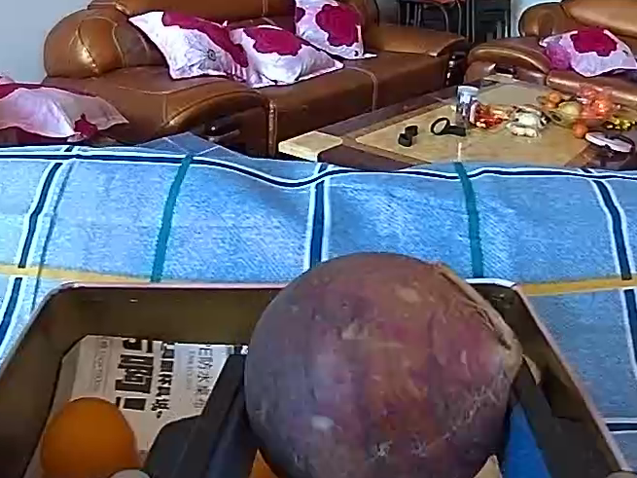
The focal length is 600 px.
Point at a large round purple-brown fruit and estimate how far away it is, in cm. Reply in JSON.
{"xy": [377, 363], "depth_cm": 9.3}
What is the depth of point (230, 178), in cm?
31.5
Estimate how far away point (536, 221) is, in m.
0.299
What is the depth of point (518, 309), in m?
0.242
